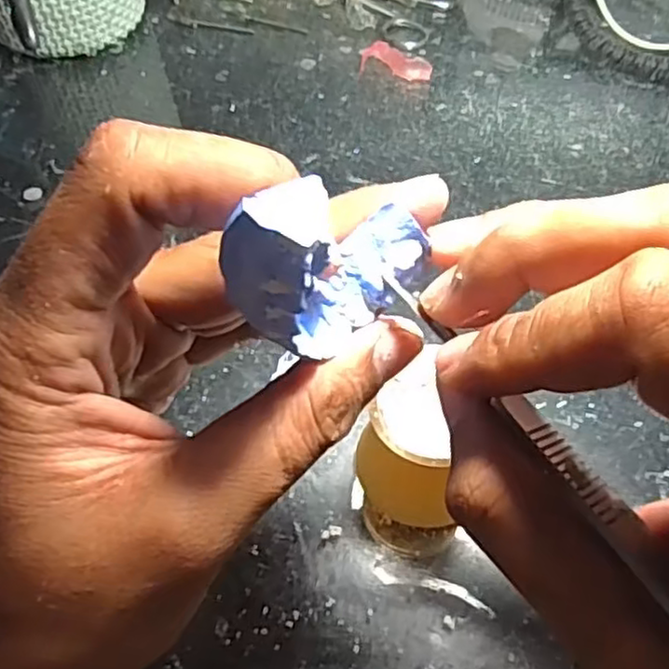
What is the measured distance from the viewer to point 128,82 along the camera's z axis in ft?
1.29

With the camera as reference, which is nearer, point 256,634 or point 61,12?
point 256,634

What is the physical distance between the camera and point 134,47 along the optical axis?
40.9 centimetres

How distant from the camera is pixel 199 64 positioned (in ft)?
1.32

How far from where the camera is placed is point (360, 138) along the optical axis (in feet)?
1.21

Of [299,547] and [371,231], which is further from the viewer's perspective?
[299,547]

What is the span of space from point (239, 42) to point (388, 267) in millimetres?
305

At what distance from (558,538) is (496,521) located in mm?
12

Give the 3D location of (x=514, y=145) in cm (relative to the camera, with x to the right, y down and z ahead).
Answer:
(9.8, -10.2, 36.7)

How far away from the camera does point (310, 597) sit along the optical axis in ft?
0.79

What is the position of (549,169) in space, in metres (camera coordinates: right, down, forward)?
(0.113, -0.087, 0.357)

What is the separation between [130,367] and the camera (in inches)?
6.29

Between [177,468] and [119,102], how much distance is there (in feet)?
0.96

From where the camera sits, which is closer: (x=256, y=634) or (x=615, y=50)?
(x=256, y=634)

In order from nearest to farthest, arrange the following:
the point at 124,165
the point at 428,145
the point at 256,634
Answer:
the point at 124,165, the point at 256,634, the point at 428,145

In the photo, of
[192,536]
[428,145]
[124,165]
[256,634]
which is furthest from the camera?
[428,145]

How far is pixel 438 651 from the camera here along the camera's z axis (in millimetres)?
231

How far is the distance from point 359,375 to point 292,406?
0.67 inches

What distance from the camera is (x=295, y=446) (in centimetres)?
15.0

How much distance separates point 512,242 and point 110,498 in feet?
0.30

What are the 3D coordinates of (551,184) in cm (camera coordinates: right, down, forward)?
(11.2, -7.8, 35.0)

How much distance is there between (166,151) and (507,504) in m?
0.09

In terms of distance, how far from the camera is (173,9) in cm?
42.8
